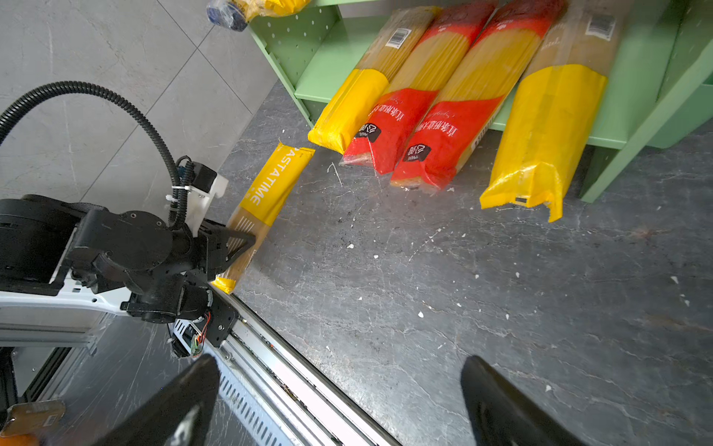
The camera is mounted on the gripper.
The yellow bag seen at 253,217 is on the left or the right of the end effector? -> left
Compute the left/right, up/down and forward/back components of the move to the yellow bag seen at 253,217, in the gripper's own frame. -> 15.7 cm to the left, 9.6 cm down, 32.5 cm forward
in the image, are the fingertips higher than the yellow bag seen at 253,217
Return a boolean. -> false
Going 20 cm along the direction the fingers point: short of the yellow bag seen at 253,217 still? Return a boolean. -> true
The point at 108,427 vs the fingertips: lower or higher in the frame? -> lower
